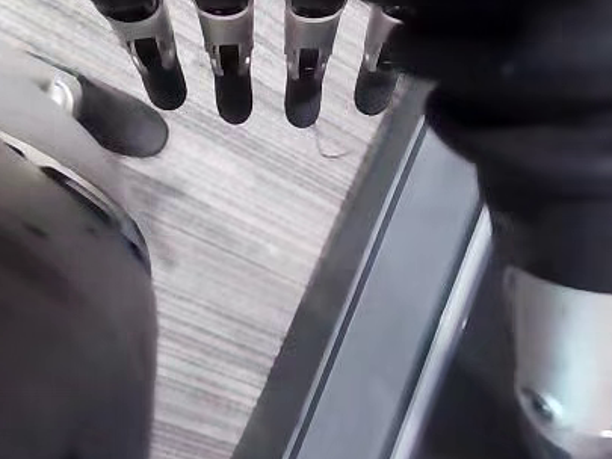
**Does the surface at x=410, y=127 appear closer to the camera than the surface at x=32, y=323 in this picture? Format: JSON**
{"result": false}

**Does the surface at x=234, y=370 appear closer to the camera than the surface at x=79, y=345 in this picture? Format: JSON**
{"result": false}

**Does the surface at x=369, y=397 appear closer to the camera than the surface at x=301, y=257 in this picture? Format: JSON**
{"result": true}

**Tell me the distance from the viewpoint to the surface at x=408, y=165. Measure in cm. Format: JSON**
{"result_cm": 50.6}

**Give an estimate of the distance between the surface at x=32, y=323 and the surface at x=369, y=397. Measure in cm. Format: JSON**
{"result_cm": 46.8}

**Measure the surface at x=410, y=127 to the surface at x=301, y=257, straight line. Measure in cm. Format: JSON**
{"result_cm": 20.9}

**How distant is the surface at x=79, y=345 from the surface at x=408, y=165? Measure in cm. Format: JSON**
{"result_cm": 45.9}

